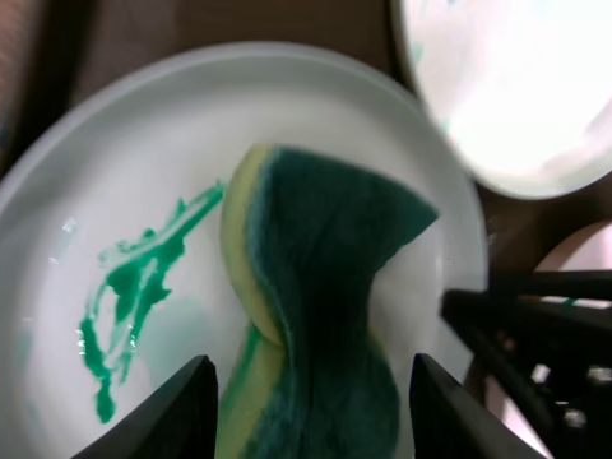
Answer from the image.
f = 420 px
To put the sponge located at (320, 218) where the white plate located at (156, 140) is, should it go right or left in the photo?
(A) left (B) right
A
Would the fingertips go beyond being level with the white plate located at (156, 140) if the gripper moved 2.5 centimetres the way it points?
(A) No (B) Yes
A
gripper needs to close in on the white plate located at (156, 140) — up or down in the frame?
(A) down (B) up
B
